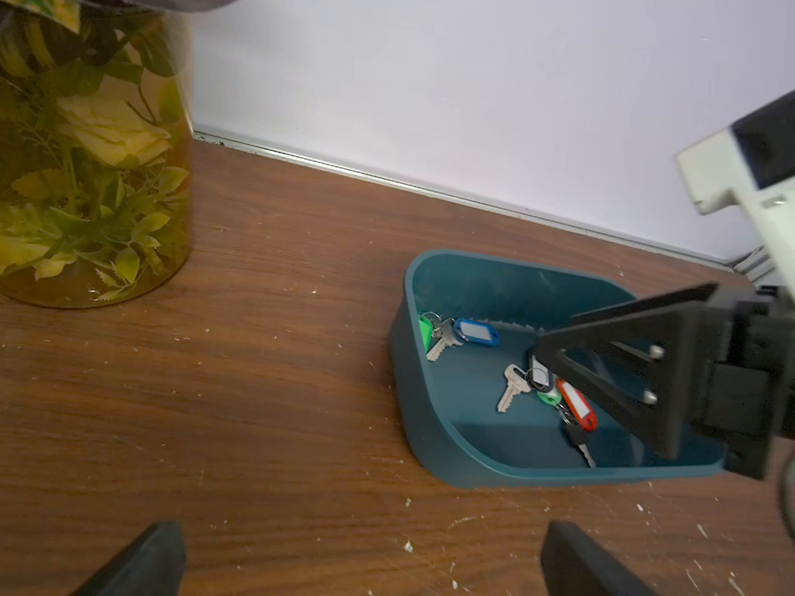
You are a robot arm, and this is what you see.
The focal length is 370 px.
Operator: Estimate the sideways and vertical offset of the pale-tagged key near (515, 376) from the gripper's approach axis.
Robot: 14.2 cm to the right, then 10.5 cm down
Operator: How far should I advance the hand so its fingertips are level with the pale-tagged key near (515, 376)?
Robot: 20.9 cm
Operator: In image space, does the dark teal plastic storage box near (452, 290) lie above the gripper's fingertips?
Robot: Yes
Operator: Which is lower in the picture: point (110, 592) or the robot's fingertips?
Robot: Point (110, 592)
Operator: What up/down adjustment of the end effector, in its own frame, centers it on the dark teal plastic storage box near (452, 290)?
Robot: 4.4 cm down
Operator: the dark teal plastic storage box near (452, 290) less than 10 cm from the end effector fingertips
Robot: No
